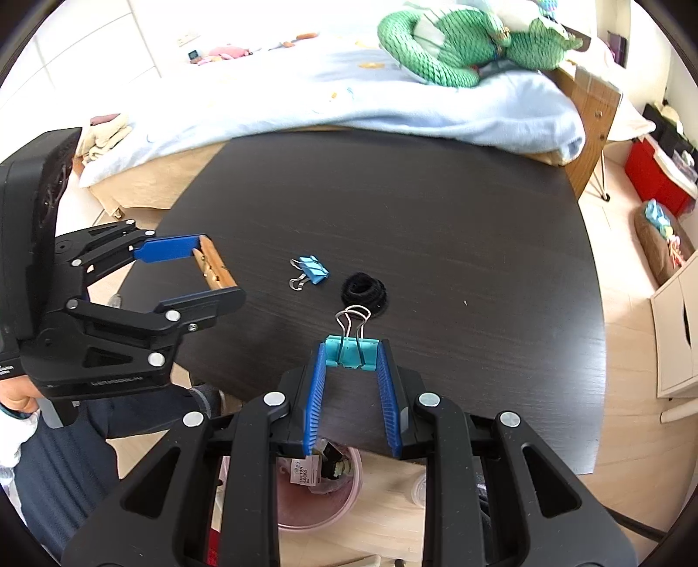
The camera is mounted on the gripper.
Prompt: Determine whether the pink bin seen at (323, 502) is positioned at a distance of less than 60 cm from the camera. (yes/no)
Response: Yes

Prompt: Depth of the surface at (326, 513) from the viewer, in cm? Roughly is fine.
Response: 31 cm

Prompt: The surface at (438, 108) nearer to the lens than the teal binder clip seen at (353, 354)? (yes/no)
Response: No

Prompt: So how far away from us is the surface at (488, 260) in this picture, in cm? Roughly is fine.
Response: 22 cm

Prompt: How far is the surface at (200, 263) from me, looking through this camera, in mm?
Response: 164 mm

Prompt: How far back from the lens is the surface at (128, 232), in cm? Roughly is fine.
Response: 15 cm

